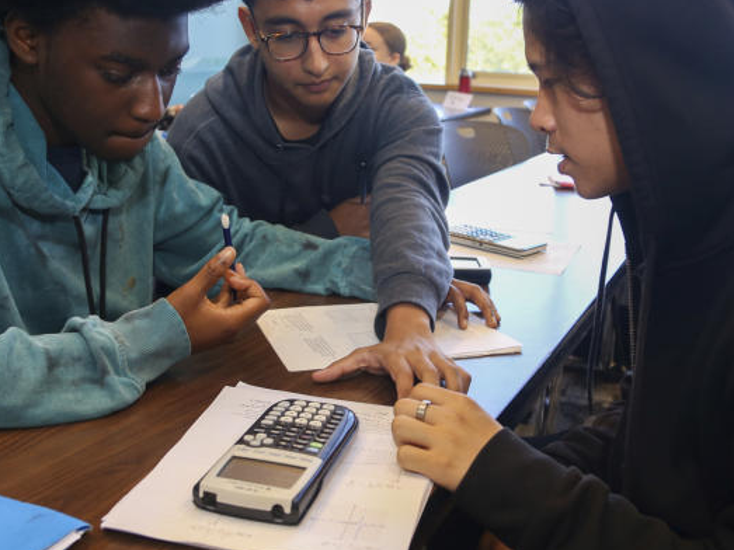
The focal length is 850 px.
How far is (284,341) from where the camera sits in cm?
122

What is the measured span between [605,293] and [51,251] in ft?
3.20

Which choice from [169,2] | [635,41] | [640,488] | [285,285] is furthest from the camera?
[285,285]

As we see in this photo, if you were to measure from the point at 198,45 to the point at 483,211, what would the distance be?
464 centimetres

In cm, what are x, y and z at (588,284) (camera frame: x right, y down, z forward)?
(42, 2, 162)

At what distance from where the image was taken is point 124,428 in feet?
3.04

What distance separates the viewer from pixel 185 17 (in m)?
1.13

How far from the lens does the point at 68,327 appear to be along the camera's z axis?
1006mm

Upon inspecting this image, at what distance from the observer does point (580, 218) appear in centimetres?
222

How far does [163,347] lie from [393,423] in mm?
309

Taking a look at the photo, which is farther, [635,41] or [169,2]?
[169,2]

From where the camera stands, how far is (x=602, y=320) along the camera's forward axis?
1.56 meters

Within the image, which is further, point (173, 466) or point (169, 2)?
point (169, 2)

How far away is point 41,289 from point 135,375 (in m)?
0.27

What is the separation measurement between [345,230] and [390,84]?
0.33m

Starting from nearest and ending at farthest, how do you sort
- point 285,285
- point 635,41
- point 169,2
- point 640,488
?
point 635,41 → point 640,488 → point 169,2 → point 285,285

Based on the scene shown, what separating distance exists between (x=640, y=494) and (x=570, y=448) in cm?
24

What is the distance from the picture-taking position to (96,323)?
994mm

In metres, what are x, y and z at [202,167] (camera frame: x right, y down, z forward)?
(-0.34, -0.22, 1.76)

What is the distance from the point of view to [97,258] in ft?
4.08

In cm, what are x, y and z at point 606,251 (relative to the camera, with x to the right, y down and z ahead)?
(37, -4, 133)

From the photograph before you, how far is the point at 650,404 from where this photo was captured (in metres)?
0.90
